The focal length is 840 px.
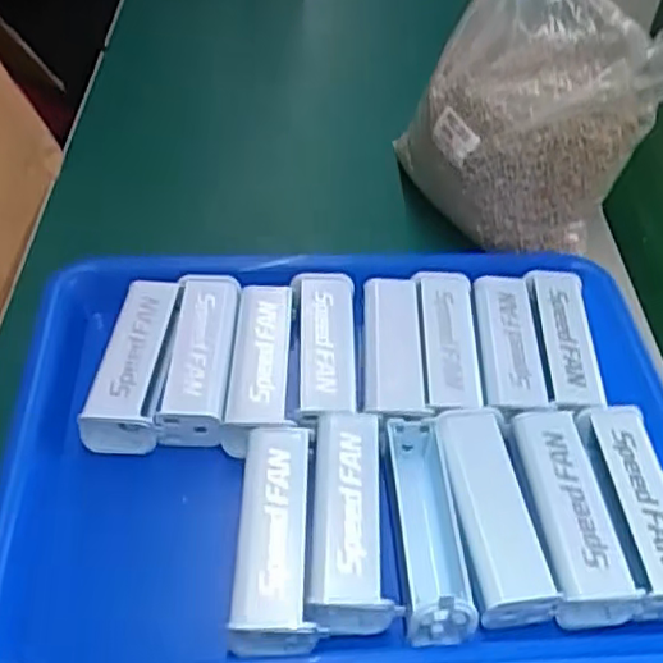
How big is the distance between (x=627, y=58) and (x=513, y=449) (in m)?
0.236

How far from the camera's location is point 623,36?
0.501 meters

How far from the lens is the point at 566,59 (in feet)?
1.665

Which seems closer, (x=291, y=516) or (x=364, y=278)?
(x=291, y=516)

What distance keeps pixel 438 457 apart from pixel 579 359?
0.328 feet

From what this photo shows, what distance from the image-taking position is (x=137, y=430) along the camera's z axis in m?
0.425

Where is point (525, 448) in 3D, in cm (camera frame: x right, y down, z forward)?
(9.7, 5.9, 42.3)

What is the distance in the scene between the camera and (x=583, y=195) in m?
0.515

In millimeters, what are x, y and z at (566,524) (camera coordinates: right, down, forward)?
(109, 89, 391)

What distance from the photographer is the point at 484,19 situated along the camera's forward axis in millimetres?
537

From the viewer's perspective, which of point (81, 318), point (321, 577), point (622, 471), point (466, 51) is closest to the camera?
point (321, 577)

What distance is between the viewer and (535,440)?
421 millimetres

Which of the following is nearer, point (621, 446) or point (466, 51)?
point (621, 446)

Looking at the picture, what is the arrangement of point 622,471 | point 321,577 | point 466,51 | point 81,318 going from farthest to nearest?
point 466,51, point 81,318, point 622,471, point 321,577

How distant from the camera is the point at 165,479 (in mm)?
426

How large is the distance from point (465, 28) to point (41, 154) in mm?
306

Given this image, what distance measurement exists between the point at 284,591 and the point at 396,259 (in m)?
0.221

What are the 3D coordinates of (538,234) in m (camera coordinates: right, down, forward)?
(0.129, -0.060, 0.520)

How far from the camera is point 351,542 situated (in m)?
0.373

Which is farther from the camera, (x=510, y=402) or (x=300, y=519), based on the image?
(x=510, y=402)

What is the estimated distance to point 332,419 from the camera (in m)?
0.421

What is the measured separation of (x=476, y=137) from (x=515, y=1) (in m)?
0.105

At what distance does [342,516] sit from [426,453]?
0.067 meters
